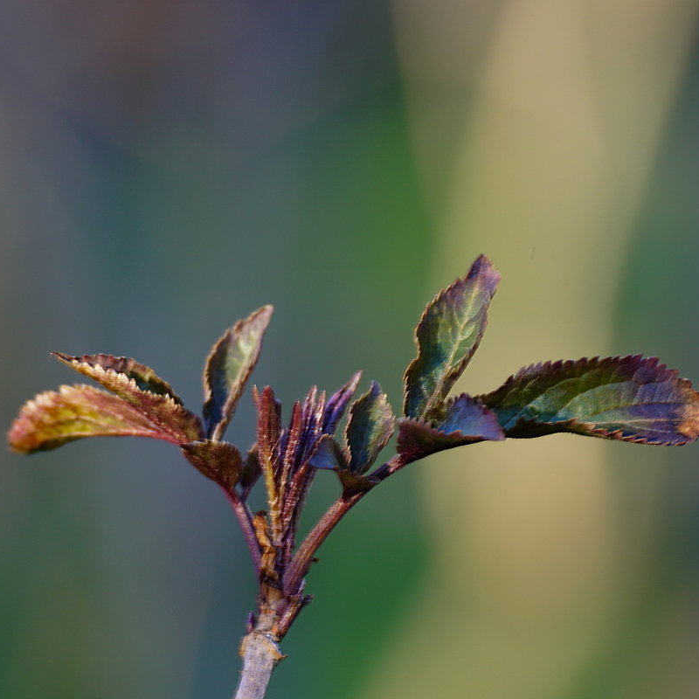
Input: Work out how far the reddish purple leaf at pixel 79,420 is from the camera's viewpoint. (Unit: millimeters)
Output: 126 millimetres
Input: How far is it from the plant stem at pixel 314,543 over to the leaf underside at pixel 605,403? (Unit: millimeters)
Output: 38 millimetres
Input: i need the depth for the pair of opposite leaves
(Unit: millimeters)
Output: 126 millimetres
